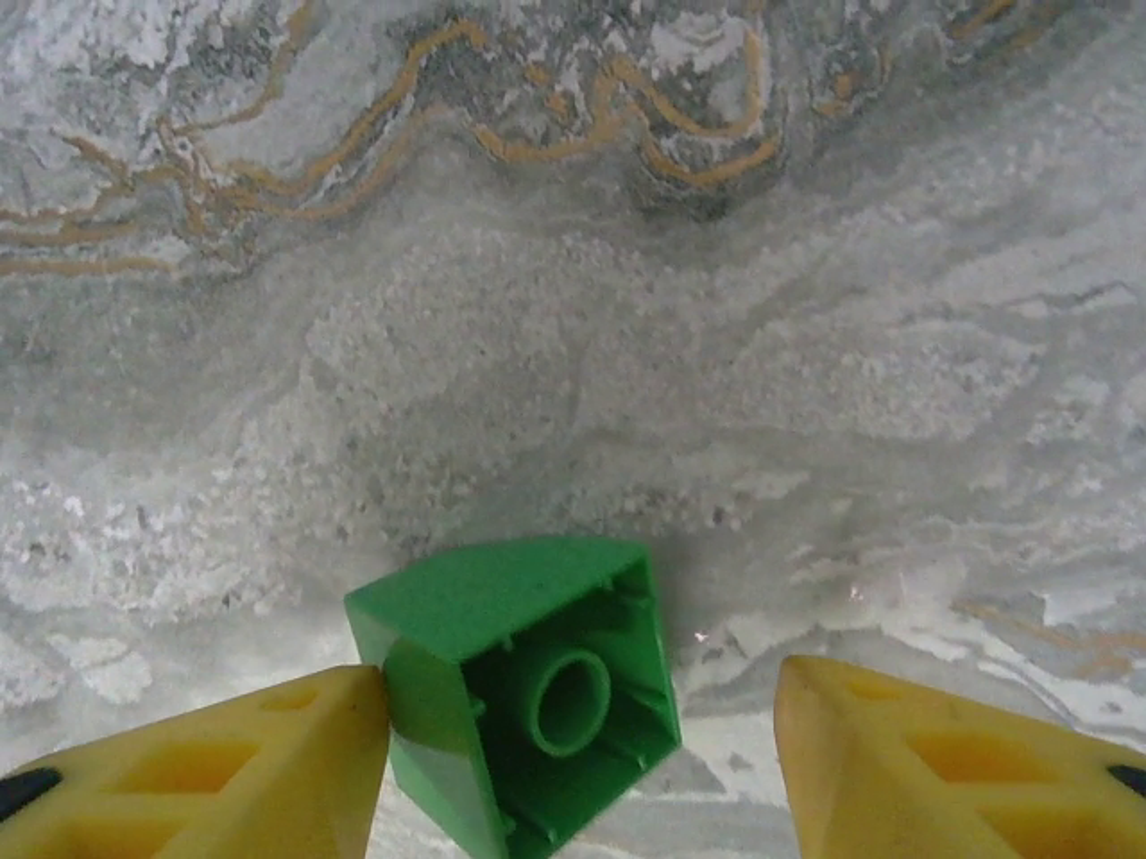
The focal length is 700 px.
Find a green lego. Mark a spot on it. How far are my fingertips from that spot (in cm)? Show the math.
Where the fingertips would meet: pixel (583, 694), depth: about 9.3 cm
Green lego: pixel (520, 648), depth: about 8.8 cm
Ahead = object depth - fingertip depth = 8.8 - 9.3 = -0.5 cm
Right of the fingertips: about -0.8 cm
Down from the fingertips: about -0.8 cm
Total distance = sqrt(ahead^2 + right^2 + down^2) = sqrt((-0.5)^2 + (-0.8)^2 + (-0.8)^2) = 1.2 cm
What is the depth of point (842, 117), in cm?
8.8
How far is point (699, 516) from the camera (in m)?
0.102
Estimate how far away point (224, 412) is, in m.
0.101
